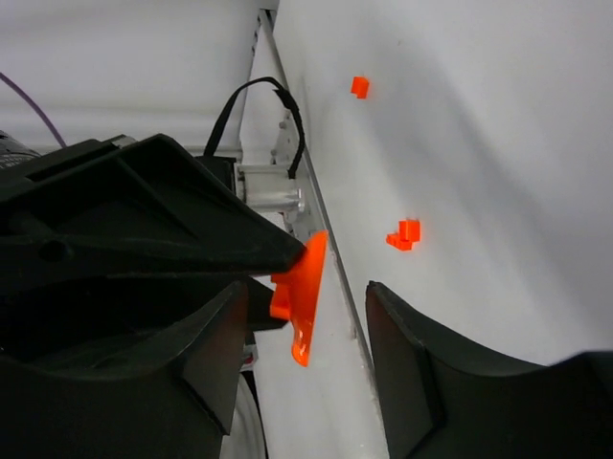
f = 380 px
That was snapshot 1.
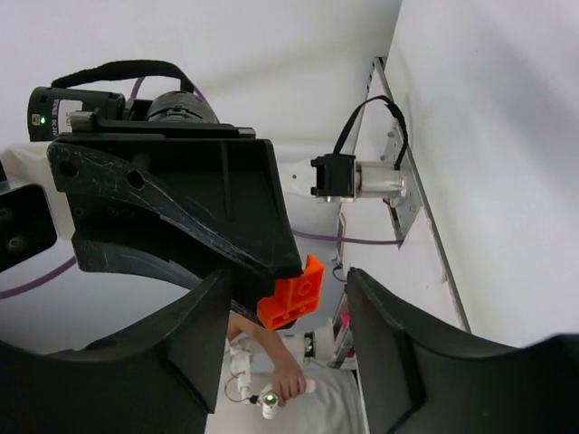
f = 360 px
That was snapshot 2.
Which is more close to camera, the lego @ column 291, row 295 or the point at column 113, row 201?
lego @ column 291, row 295
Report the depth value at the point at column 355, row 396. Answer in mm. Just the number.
1073
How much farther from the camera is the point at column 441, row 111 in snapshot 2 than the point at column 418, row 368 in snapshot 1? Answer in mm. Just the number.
420
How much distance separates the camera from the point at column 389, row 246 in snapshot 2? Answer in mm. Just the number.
704
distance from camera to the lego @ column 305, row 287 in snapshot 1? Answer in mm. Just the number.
140
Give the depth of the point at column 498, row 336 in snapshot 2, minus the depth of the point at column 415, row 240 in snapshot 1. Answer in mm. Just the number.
72
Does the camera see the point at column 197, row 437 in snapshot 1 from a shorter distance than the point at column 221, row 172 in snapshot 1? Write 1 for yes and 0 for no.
1
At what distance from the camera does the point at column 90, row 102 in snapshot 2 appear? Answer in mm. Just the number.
231
